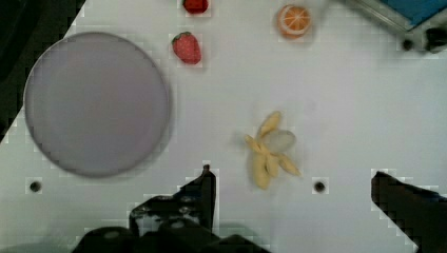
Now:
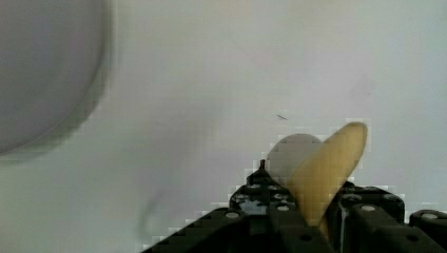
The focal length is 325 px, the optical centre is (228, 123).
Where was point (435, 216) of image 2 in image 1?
on the gripper
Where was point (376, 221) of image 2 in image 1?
on the gripper
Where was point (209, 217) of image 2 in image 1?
on the gripper
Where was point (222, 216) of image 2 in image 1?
on the gripper
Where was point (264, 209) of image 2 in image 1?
on the gripper
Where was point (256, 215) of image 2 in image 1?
on the gripper
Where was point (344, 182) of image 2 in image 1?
on the gripper
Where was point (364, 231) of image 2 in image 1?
on the gripper
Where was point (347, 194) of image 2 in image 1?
on the gripper
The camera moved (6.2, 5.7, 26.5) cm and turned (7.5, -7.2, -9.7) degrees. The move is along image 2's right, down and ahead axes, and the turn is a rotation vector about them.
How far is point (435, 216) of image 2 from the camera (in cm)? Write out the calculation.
In image 1: it moves with the camera, so can't triangulate
Depth by eye ≈ 11.1 cm
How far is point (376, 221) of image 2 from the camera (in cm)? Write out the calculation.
In image 1: it moves with the camera, so can't triangulate
Depth by eye ≈ 10.7 cm
